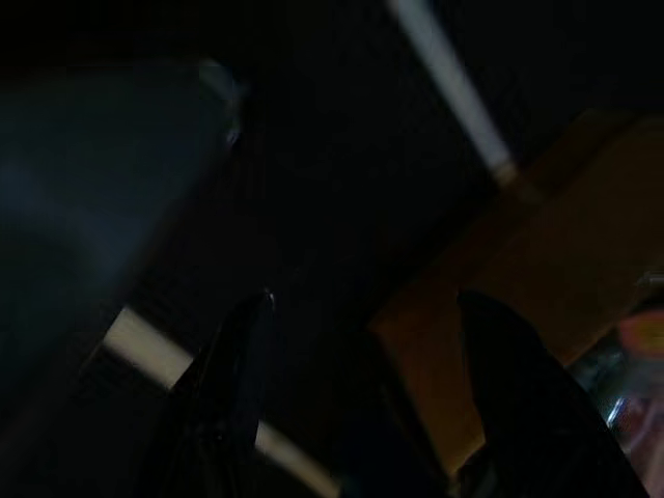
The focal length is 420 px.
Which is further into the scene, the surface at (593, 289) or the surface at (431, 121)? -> In terms of distance to the camera, between the surface at (593, 289) and the surface at (431, 121) the larger belongs to the surface at (431, 121).
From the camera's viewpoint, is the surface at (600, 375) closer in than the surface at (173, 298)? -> Yes.
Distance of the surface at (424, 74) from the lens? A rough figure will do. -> In this image, the depth of the surface at (424, 74) is roughly 24 inches.
